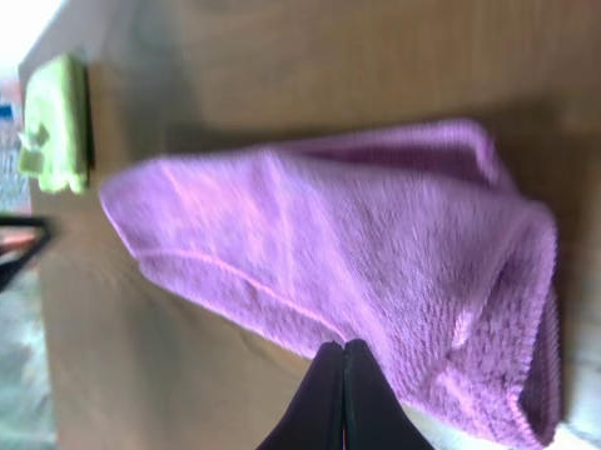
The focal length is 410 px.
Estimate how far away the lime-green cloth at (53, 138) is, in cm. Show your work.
Physical size ≈ 16.3 cm
Edge pixels: (53, 60), (53, 191)
Size in the image = 191 − 60 = 131 px
Distance = focal length × physical size / size in the image = 410 × 16.3 / 131 = 51.0 cm
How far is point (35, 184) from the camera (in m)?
0.75
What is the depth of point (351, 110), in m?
0.18
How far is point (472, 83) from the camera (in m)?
0.14
